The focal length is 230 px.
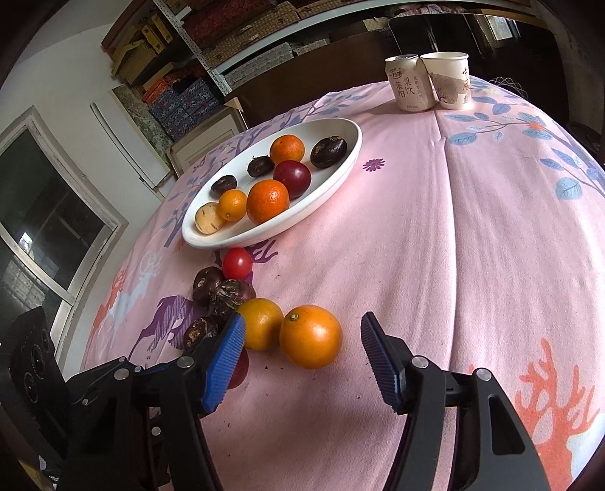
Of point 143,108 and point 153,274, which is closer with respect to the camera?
point 153,274

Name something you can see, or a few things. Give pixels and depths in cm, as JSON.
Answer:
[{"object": "dish", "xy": [332, 184], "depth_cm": 18.5}, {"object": "orange", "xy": [311, 336], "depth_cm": 11.5}]

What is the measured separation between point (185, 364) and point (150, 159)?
165.9 cm

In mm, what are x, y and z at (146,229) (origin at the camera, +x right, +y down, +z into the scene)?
(-381, -68, 468)

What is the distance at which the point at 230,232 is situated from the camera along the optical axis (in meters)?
0.257

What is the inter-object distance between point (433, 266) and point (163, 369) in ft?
0.513

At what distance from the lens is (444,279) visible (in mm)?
126

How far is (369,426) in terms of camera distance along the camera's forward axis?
0.311 ft

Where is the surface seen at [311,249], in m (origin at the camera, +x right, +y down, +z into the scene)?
(0.006, -0.007, 0.197)

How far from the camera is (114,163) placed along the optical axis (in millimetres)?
984

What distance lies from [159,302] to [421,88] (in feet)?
1.549

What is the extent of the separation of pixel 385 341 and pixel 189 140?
59.92 inches

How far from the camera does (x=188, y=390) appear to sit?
0.204 feet

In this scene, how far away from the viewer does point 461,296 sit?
4.47 inches

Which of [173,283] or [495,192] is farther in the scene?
[173,283]

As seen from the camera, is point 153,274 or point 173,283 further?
point 153,274

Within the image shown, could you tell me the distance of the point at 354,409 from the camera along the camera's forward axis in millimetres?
105

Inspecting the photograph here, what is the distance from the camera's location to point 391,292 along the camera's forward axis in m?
0.141
